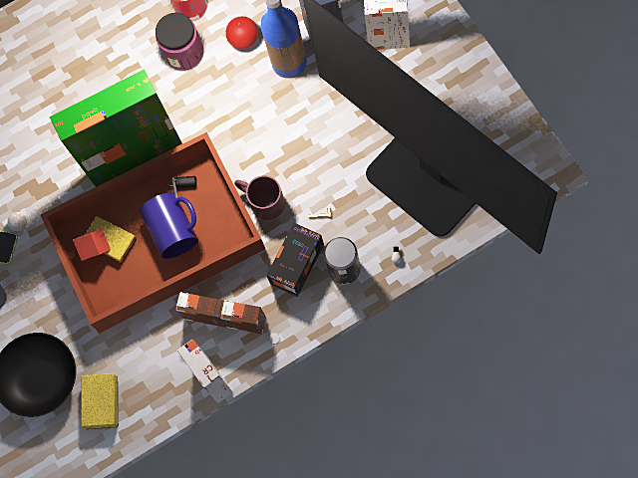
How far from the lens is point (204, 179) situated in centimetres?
279.0

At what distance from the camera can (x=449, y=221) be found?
2711 mm

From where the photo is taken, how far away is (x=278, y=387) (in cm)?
344.5

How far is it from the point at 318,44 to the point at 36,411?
91.8 cm

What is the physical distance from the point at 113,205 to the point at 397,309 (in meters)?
0.969

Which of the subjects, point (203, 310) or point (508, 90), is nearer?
point (203, 310)

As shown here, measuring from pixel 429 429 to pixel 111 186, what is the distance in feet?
3.689

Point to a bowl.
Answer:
(36,374)

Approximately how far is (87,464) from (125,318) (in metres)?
0.302

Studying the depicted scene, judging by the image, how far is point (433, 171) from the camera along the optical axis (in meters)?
2.704

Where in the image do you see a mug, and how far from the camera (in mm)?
(169, 224), 2681 mm

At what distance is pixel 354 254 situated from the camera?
2.591 meters

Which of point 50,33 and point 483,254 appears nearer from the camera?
point 50,33

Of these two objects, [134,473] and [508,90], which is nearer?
[508,90]

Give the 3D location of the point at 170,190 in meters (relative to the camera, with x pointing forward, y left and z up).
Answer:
(2.790, 0.310, 0.101)

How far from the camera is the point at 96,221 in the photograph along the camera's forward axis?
9.050 ft

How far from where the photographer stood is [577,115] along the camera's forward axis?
3589 millimetres

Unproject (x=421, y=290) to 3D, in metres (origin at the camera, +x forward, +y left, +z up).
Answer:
(3.487, -0.267, -0.134)

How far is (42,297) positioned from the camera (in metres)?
2.750
